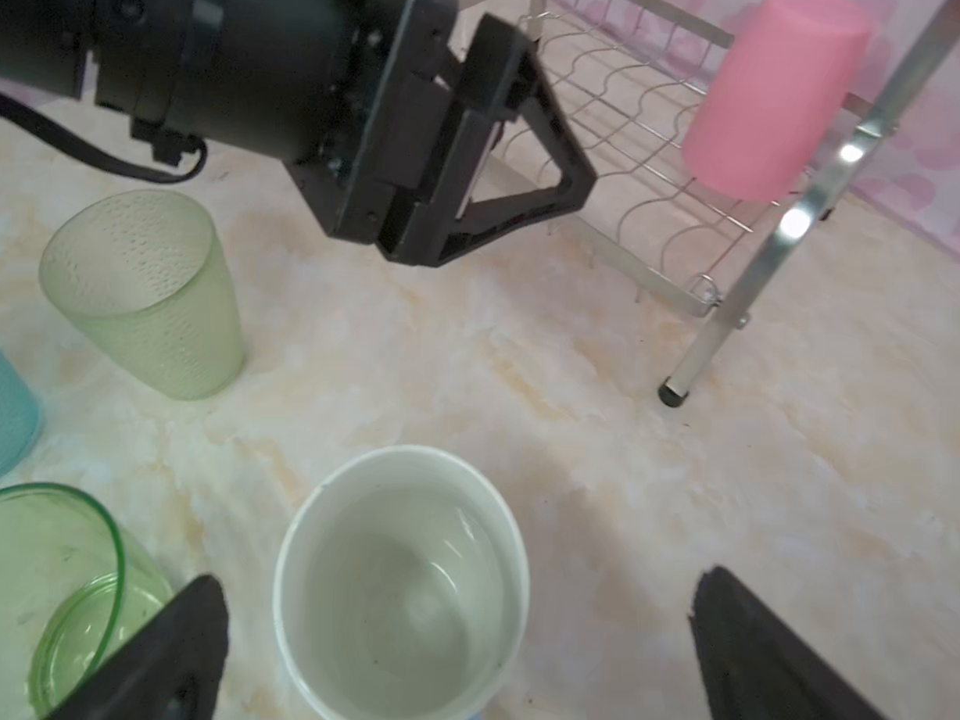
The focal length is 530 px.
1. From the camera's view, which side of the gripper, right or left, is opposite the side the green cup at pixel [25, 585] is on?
right
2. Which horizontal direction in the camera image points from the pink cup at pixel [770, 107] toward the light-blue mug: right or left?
left
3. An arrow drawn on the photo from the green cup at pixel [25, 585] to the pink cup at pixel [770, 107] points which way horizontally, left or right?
right
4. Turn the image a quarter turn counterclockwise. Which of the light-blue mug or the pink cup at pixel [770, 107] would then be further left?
the pink cup
